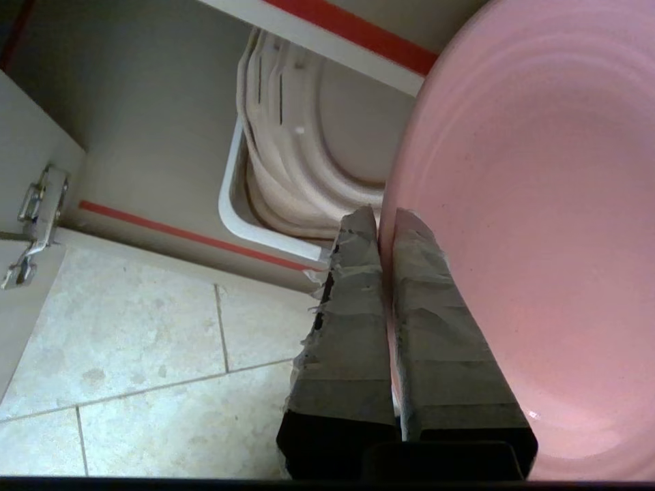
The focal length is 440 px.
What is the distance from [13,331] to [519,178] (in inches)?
18.87

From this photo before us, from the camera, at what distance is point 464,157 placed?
15.2 cm

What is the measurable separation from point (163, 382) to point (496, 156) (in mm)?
550

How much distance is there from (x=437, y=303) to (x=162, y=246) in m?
0.48

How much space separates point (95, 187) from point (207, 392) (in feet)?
0.97

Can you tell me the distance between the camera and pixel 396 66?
14.7 centimetres

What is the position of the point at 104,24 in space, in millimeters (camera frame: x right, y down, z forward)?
(-244, -243, 500)

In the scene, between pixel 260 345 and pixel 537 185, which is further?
pixel 260 345

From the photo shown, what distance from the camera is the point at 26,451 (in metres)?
0.54

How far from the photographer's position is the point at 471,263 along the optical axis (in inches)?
6.30

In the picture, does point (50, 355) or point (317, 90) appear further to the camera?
point (50, 355)

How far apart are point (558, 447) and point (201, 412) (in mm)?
521

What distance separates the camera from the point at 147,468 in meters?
0.58

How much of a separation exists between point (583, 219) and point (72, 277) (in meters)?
0.57

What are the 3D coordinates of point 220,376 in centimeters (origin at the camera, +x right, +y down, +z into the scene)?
(-14.4, 17.9, 60.8)

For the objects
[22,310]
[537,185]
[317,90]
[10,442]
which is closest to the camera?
[537,185]

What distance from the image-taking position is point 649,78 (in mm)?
169

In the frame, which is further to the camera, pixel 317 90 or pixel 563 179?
pixel 317 90

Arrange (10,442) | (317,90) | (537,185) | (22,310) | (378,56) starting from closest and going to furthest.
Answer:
(378,56), (537,185), (317,90), (22,310), (10,442)

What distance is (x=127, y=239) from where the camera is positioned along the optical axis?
1.693 ft

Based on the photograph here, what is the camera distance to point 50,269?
47.7cm

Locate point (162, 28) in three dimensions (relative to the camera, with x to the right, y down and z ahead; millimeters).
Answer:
(-187, -249, 517)

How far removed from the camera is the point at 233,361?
613 mm
